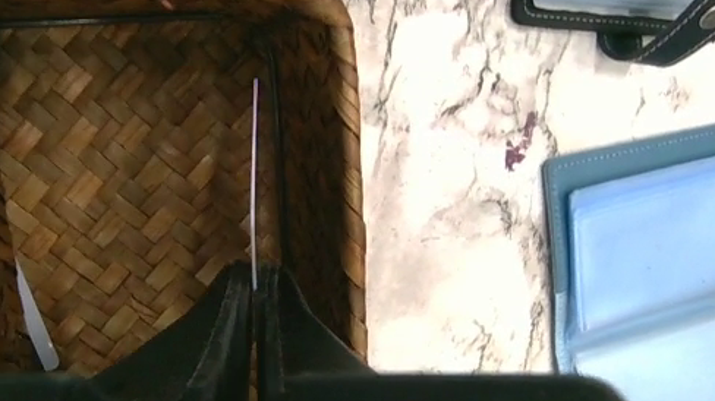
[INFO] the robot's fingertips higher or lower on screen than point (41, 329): Higher
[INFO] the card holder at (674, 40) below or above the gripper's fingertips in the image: Above
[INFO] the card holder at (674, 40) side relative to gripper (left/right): Right
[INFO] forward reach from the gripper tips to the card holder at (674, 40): 0.099 m
